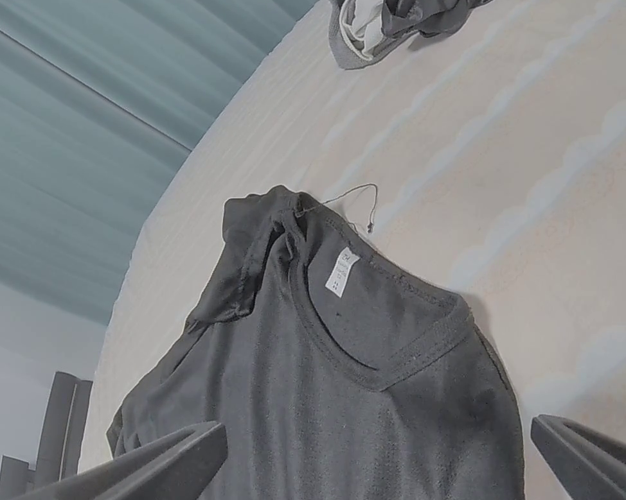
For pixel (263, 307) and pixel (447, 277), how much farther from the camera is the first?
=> About 10.8 cm.
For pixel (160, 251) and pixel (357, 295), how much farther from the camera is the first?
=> About 60.9 cm.
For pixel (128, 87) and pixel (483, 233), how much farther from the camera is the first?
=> About 121.1 cm.
